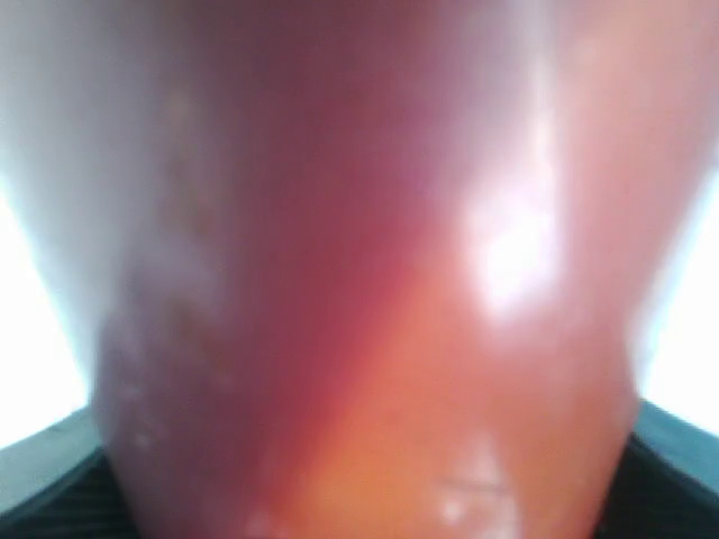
(1) please estimate depth for the spot at pixel (17, 374)
Options: 25.6 centimetres | 17.4 centimetres | 37.6 centimetres
Solution: 37.6 centimetres
